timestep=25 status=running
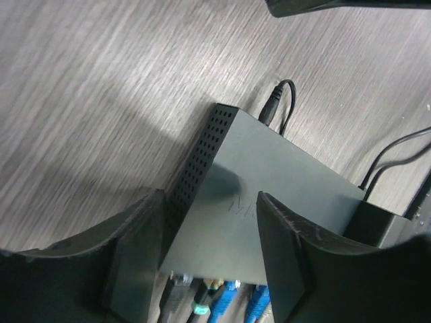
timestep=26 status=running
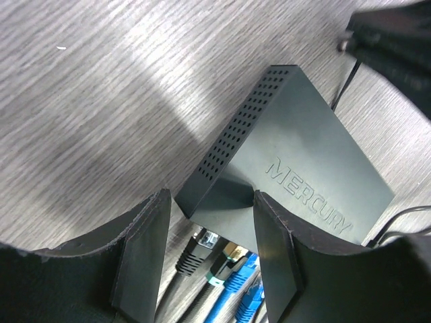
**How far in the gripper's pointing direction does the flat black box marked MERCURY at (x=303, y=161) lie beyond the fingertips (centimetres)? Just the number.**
2.2

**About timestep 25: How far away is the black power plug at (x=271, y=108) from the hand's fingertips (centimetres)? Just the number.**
6.5

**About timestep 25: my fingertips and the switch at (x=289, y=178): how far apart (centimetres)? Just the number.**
5.8

